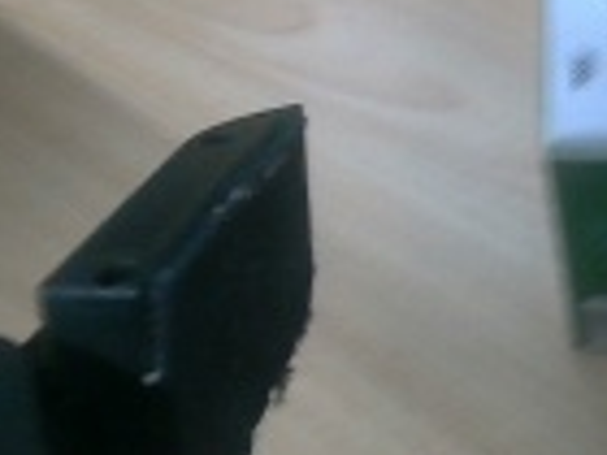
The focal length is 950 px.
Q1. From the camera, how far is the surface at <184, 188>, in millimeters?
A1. 85

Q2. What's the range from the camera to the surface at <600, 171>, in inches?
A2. 5.0

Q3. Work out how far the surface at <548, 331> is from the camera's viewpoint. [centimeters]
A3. 20.7

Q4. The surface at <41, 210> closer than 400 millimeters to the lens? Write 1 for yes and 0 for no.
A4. 1

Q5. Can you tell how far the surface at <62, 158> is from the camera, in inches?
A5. 10.3

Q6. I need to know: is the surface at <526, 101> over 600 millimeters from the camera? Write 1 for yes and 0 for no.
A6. 0

